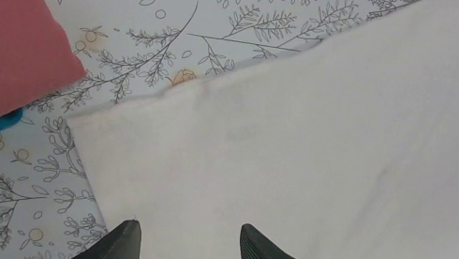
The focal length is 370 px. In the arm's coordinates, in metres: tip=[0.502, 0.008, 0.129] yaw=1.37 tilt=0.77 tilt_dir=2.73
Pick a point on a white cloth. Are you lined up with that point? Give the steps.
White cloth: at (362, 165)
Going straight down, the gripper lands at: (157, 190)
Offset right in the picture ≈ 0.159 m
Offset up in the picture ≈ 0.016 m
Picture right, in the arm's axes = (cos(yaw), sin(yaw)) = (cos(1.37), sin(1.37)) = (0.199, 0.980)
Picture up, in the arm's axes = (-sin(yaw), cos(yaw)) = (-0.980, 0.199)
Move = offset right · picture right + offset up · picture up = 0.159 · (0.199, 0.980) + 0.016 · (-0.980, 0.199) = (0.016, 0.159) m
New position = tip + move = (0.502, 0.008) + (0.016, 0.159) = (0.518, 0.167) m
Distance to move = √(0.016² + 0.159²) = 0.160 m
Lined up (within 0.02 m)? 0.160 ≥ 0.02, so no
